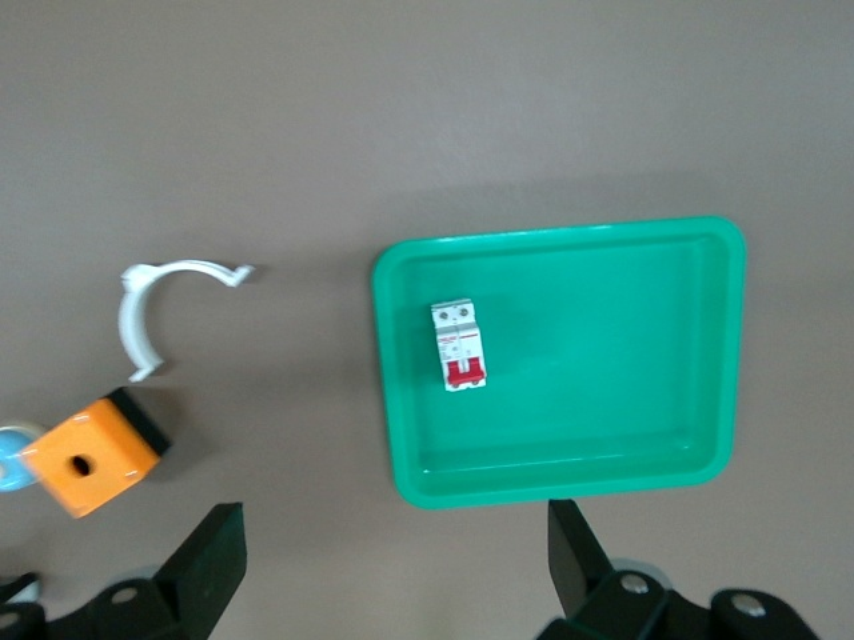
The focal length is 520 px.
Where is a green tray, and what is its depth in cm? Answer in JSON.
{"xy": [562, 235], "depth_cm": 45.1}
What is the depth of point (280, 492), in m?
0.53
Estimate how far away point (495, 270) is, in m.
0.48
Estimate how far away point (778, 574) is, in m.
0.57
